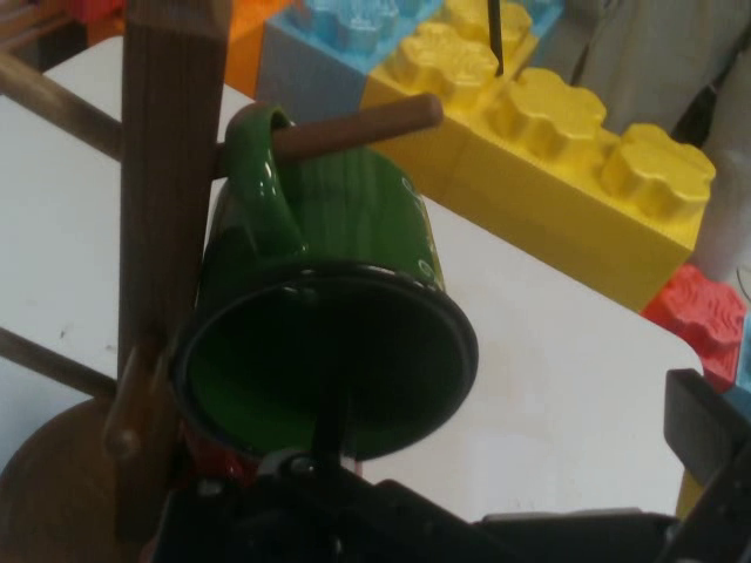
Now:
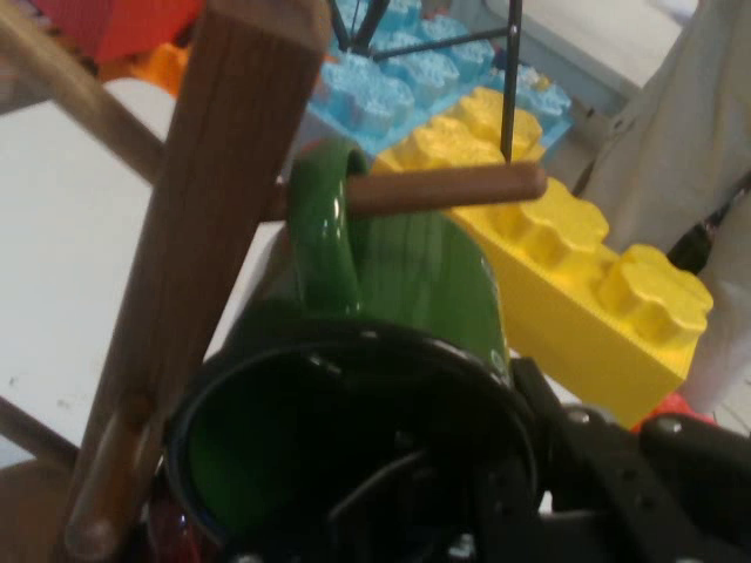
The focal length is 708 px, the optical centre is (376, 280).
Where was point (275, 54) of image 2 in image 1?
[187, 49]
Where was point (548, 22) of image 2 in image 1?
out of view
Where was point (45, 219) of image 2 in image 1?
[58, 187]
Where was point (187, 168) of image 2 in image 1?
[141, 146]
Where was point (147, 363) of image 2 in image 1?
[149, 302]
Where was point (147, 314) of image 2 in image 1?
[139, 264]
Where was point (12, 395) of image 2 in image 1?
[63, 348]
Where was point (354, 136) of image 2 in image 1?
[344, 57]
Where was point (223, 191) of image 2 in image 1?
[174, 159]
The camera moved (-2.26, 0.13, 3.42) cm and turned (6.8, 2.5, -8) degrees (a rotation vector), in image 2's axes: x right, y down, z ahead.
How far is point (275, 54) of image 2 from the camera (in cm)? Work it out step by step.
In image 1: (187, 49)
Lens distortion: small
Corrected for the turn = (187, 49) rotated by (-6.8, -2.5, 8) degrees = (188, 111)
Disparity in x = 188 − 275 = -87 px
Pixels from centre = 188 − 376 = -188 px
Depth = (focal length × move right − pixels from centre × move ahead) / disparity = (708 × (-2.26) − (-188) × 3.42) / (-87) = (-1600.08 − (-642.96)) / (-87) = -957.12 / (-87) = 11.0 cm
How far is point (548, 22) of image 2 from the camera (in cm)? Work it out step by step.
In image 1: out of view, so can't triangulate
Estimated depth ≈ 126.5 cm
